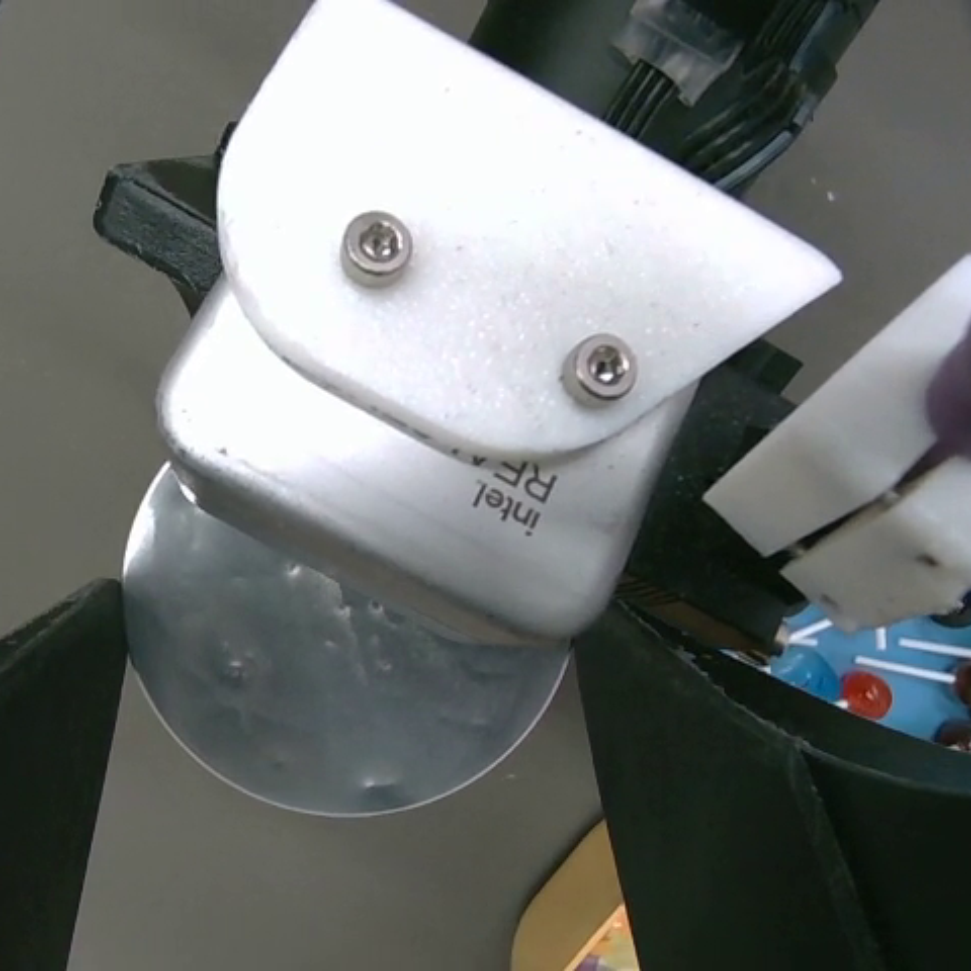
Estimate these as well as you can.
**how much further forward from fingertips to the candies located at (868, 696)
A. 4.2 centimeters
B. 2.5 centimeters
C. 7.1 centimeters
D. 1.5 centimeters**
B. 2.5 centimeters

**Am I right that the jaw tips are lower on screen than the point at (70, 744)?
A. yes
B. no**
B. no

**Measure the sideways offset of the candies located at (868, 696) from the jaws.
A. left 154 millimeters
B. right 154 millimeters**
B. right 154 millimeters

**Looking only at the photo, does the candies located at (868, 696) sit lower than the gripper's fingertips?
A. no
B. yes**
B. yes

